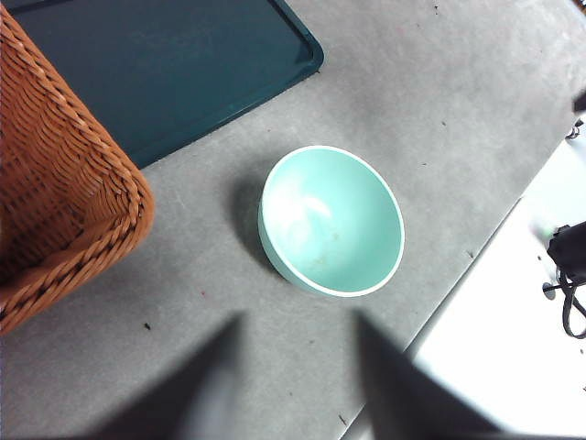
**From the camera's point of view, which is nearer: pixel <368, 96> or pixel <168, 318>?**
Pixel <168, 318>.

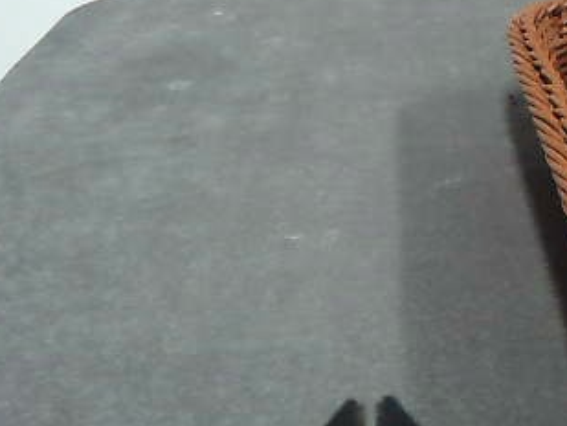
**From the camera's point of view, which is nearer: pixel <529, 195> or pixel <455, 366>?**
Pixel <455, 366>.

